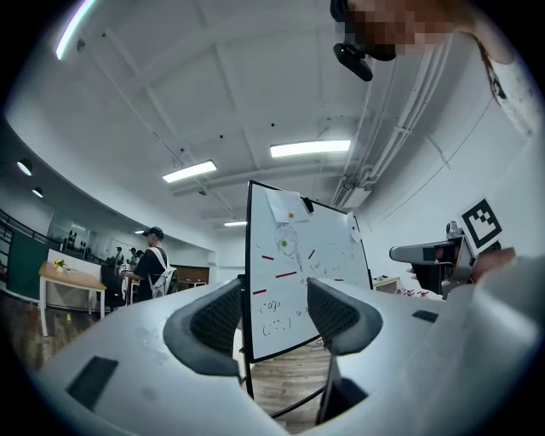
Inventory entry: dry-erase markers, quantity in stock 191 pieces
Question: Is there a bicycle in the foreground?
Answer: No, there is no bicycle in the foreground.

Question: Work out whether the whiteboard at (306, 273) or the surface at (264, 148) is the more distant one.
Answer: the surface at (264, 148)

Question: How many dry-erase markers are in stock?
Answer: 191 pieces

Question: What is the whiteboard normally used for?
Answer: writing and drawing with markers

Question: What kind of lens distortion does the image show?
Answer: wide-angle fisheye distortion

